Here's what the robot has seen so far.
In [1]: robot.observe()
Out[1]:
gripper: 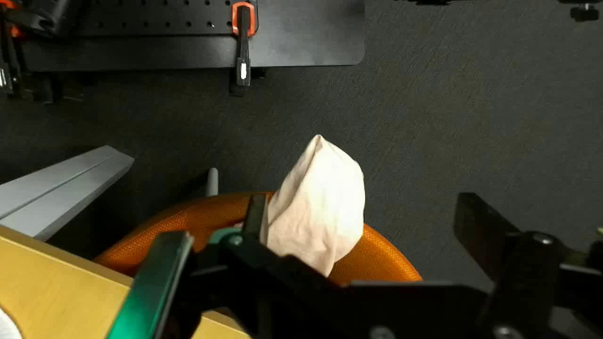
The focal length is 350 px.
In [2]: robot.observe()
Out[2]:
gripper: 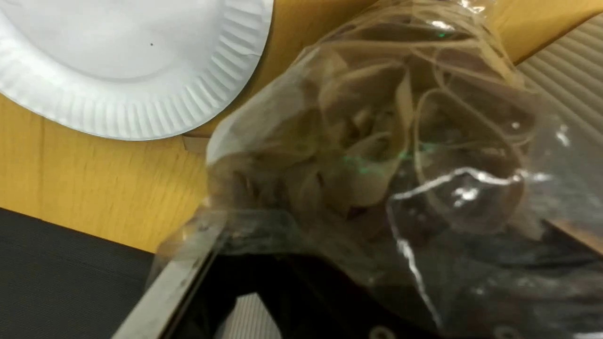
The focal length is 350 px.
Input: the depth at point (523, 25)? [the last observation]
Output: 0.21 m.
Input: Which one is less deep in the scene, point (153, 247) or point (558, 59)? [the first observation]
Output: Point (153, 247).
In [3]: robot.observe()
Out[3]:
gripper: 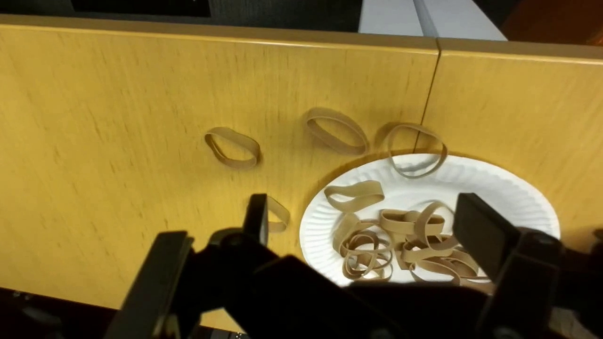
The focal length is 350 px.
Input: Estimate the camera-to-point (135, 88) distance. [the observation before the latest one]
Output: 0.25 m.
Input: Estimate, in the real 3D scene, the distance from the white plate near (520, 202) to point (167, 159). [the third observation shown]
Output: 0.32 m.
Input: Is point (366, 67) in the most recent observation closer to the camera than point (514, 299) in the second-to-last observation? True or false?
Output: False.
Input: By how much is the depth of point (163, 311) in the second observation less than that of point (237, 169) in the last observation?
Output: 0.23 m.
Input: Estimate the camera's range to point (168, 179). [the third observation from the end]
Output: 1.21 m.
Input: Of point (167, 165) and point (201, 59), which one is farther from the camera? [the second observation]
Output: Point (167, 165).
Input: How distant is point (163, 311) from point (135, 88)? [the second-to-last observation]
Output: 0.22 m.
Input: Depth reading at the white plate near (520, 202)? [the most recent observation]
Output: 0.28 m.
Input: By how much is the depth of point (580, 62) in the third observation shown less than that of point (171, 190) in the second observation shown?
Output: 0.11 m.
